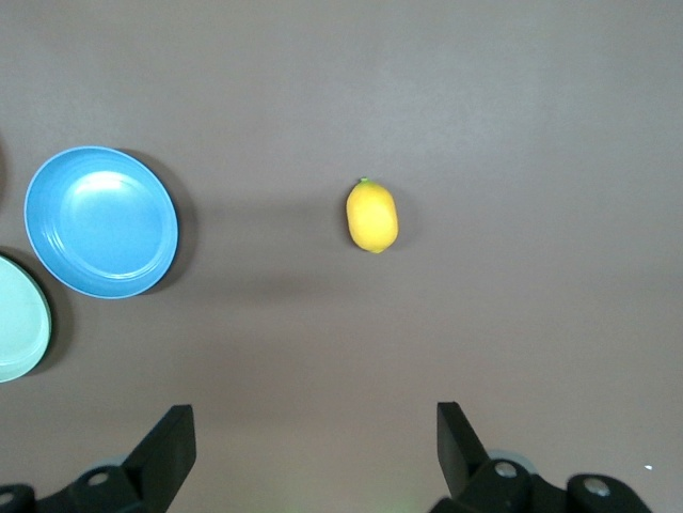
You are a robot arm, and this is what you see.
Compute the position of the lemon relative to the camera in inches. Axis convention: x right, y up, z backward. (1.2, 2.3, -18.7)
